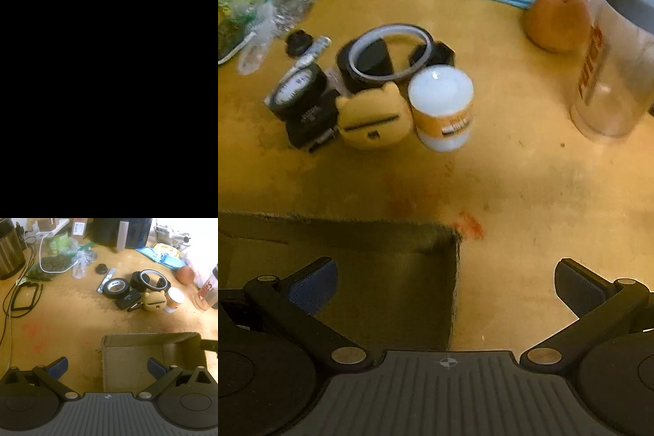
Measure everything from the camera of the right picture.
the yellow bear-shaped case near (374,121) z distance from camera	11.3 inches.
true length of the white-lidded orange jar near (443,114)	3.2 inches.
the white-lidded orange jar near (443,114) width	2.0 inches.
